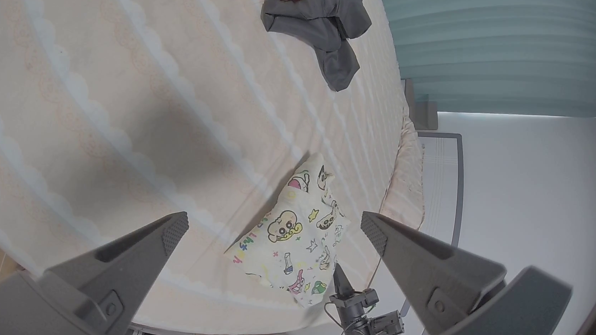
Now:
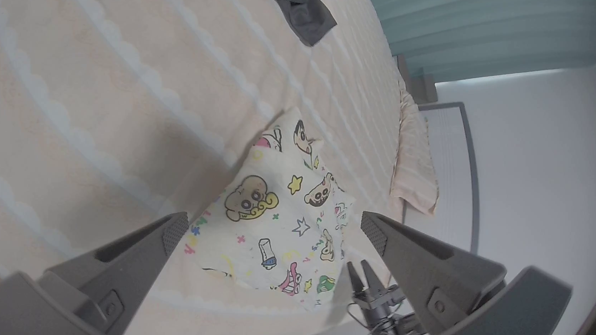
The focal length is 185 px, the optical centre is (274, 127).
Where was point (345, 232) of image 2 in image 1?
[338, 247]
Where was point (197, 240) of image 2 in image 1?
[244, 254]
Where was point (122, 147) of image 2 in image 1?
[196, 189]
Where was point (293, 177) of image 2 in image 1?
[313, 210]
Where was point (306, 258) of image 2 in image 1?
[310, 267]
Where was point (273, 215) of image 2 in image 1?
[296, 238]
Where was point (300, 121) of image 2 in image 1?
[323, 166]
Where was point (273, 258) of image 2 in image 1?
[291, 267]
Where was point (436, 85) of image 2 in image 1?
[438, 113]
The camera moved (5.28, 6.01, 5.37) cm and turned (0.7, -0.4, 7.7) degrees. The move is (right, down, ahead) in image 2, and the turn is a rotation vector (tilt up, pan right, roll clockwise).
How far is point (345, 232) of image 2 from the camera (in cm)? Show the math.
Match in image 1: (338, 247)
Lens distortion: too large to triangulate
Estimated depth: about 37.4 cm
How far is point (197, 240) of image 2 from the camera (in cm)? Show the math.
Match in image 1: (244, 254)
Lens distortion: too large to triangulate
Estimated depth: about 13.9 cm
